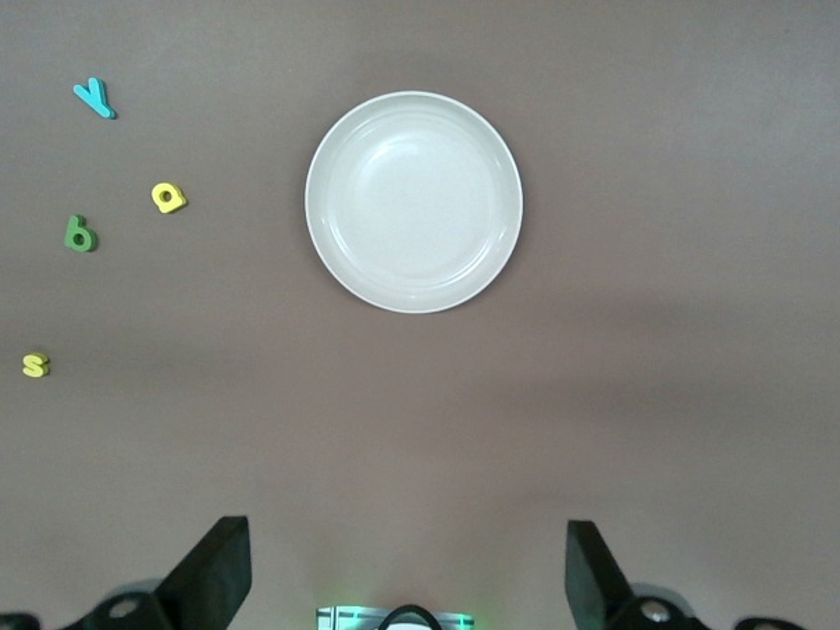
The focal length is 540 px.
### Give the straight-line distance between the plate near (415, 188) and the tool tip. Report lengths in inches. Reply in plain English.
From the fingertips, the distance to the plate comes to 16 inches.

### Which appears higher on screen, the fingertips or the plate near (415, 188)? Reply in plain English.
In the camera image, the plate near (415, 188) appears higher than the fingertips.

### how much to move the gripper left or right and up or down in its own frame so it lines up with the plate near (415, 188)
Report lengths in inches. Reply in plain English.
The alignment correction needed for the plate near (415, 188) in the gripper's own frame is 1 inch left and 6 inches up.

